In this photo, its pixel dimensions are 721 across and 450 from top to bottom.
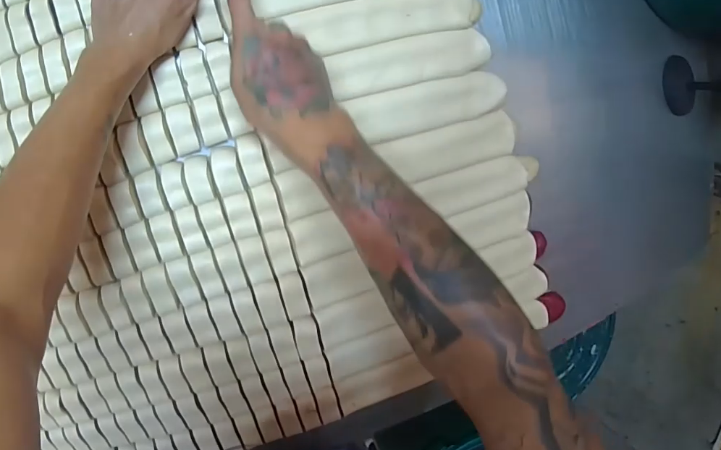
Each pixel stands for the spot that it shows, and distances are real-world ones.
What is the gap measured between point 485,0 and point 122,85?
16.92 inches

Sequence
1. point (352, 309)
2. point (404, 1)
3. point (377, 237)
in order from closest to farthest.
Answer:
point (377, 237) < point (404, 1) < point (352, 309)

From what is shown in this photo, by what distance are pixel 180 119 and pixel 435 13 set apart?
0.30 m

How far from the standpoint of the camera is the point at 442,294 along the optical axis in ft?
1.00

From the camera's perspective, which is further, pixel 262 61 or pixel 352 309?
pixel 352 309

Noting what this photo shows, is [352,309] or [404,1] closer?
[404,1]

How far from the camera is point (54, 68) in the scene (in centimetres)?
33.1

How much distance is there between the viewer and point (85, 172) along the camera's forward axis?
10.90 inches

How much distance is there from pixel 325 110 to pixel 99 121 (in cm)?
17.7

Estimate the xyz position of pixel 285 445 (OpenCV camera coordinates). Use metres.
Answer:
(-0.093, 0.294, 0.535)

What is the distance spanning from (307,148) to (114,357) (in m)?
0.32

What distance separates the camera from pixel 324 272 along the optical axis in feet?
1.59

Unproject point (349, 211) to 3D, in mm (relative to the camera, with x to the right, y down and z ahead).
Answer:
(-8, -10, 327)

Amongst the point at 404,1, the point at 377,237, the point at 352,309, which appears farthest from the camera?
the point at 352,309

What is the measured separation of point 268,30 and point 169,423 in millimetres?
447

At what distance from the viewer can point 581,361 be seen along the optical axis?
44.83 inches

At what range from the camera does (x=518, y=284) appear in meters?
0.57

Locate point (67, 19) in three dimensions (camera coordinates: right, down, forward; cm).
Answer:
(-27.4, -20.1, 32.6)

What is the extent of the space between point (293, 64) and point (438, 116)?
191 mm

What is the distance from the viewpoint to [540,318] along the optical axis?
1.960ft

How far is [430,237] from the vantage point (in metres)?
0.32

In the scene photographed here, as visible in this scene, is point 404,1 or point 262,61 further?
point 404,1

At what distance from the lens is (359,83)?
0.46 metres
